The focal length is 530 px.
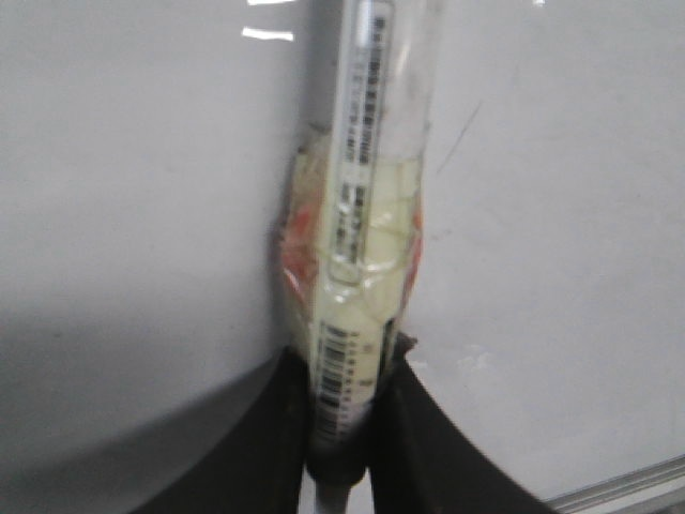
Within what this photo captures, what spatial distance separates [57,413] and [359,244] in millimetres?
73

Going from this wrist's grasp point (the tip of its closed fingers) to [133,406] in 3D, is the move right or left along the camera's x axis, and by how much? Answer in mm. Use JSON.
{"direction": "left", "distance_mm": 44}

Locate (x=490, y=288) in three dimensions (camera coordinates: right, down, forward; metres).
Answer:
(0.036, 0.013, 0.129)

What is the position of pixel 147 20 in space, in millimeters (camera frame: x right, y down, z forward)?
(-31, -34, 85)

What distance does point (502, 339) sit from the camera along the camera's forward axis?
0.449ft

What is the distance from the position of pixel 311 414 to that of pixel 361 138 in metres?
0.05

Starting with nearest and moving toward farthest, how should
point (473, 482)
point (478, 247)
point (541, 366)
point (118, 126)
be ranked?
point (473, 482), point (118, 126), point (478, 247), point (541, 366)

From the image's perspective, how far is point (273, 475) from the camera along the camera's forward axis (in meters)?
0.07

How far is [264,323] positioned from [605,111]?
0.09 m

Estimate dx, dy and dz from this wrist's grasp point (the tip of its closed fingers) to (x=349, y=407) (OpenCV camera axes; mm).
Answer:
(2, -2, -20)

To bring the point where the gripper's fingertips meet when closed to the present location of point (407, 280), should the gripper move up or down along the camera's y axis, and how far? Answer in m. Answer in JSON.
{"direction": "up", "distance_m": 0.025}

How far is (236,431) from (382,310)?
3.0cm

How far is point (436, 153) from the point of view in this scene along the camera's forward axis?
0.359ft

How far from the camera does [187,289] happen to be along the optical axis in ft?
0.34

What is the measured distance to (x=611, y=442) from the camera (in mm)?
170

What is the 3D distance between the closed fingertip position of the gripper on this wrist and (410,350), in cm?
2.1

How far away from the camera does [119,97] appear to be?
8.8 centimetres

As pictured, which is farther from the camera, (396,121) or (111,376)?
(111,376)

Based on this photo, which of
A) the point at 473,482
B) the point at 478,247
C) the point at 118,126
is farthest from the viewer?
the point at 478,247

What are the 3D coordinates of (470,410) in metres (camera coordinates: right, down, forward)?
(0.035, 0.048, 0.144)

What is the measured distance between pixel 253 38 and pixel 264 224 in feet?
0.11

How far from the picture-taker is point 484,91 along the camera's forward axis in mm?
107

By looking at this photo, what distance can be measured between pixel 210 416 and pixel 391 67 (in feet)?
0.28

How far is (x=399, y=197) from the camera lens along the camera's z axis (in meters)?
0.09

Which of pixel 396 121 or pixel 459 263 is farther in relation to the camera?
pixel 459 263

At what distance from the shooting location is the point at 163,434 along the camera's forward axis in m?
0.12
